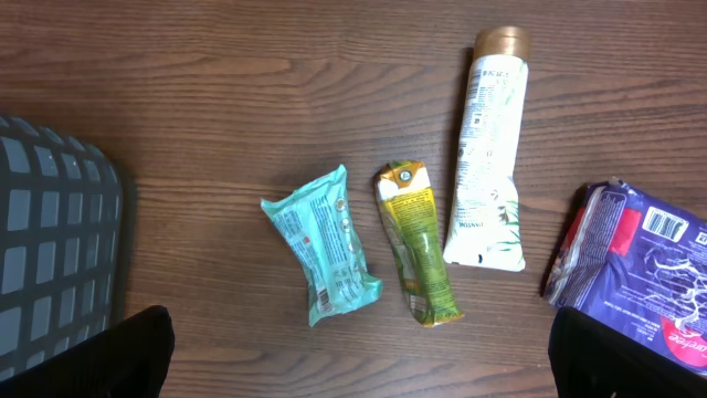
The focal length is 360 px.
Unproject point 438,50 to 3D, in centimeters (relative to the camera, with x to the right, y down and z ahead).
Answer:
(8.0, -14.6, 34.7)

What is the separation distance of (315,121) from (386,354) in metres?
0.236

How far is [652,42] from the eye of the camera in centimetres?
34.2

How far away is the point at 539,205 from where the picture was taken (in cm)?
34.3

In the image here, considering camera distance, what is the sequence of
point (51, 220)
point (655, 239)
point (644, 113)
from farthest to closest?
point (644, 113) → point (655, 239) → point (51, 220)

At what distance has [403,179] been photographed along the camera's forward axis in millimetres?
290

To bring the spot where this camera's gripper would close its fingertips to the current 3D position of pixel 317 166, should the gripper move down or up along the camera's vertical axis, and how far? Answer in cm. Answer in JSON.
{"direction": "up", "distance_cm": 6.7}

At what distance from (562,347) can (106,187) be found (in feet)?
1.080

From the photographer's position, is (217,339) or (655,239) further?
(217,339)

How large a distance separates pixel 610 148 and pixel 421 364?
0.276 m

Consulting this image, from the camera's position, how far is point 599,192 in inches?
12.11

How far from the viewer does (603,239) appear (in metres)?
0.295

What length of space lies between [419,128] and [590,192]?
164 mm

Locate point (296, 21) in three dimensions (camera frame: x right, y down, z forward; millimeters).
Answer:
(-58, -176, 351)

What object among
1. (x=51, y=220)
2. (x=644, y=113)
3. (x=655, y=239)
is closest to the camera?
(x=51, y=220)

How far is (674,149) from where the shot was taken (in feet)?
1.117

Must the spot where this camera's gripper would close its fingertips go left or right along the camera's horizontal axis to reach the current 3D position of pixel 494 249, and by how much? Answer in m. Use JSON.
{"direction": "right", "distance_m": 0.117}

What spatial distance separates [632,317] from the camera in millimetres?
285

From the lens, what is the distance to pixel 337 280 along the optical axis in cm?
31.5

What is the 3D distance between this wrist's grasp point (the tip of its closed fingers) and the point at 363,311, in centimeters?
26.3

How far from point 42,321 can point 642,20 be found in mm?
555

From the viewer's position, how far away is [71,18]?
0.356m

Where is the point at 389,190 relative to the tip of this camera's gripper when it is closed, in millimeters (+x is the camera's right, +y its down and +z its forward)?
(29, -42, 197)

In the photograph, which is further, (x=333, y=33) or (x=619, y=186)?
(x=333, y=33)

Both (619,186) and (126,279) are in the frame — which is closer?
(619,186)

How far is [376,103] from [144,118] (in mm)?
230

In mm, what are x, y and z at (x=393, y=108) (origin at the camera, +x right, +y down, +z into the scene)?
(37, -89, 348)
